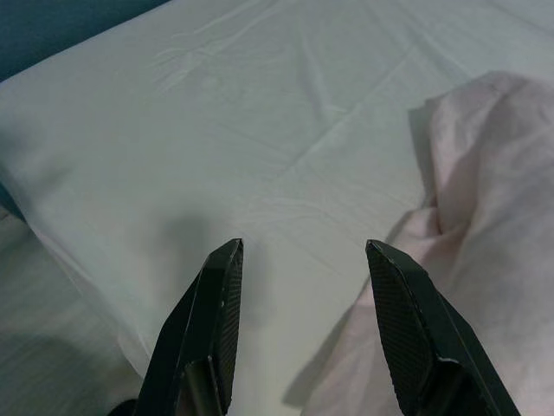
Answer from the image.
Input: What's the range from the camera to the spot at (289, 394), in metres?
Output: Around 0.29 metres.
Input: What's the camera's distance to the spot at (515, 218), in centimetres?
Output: Roughly 27 centimetres from the viewpoint.
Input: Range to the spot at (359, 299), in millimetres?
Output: Depth: 336 millimetres.
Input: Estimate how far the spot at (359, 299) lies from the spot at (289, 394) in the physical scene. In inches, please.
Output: approx 4 inches
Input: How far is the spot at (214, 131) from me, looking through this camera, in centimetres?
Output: 47 centimetres, roughly.
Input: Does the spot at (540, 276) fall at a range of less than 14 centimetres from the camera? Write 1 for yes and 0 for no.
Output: 0
